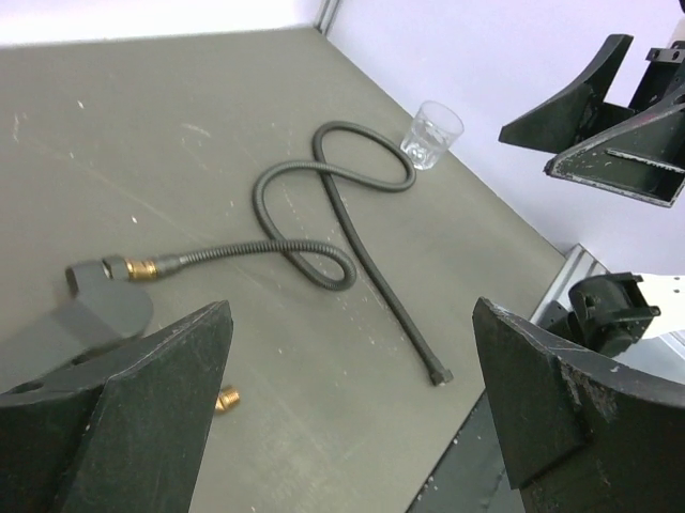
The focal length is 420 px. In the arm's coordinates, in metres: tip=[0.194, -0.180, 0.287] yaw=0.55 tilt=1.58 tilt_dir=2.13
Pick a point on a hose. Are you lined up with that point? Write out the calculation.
Hose: pixel (167, 264)
Going straight down, the gripper lands at: (224, 480)
Gap right in the picture: about -0.097 m
Gap up in the picture: about 0.182 m
Picture right, in the arm's axes = (cos(yaw), sin(yaw)) = (cos(0.55), sin(0.55)) = (0.853, 0.523)
Picture up, in the arm's axes = (-sin(yaw), cos(yaw)) = (-0.523, 0.853)
Move = gap right * picture right + gap up * picture up = -0.097 * (0.853, 0.523) + 0.182 * (-0.523, 0.853) = (-0.178, 0.105) m
Target = tip + move = (0.194, -0.180) + (-0.178, 0.105) = (0.016, -0.075) m
Distance to move = sqrt((-0.178)^2 + 0.105^2) = 0.207 m
Lined up (within 0.02 m)? 0.207 >= 0.02, so no
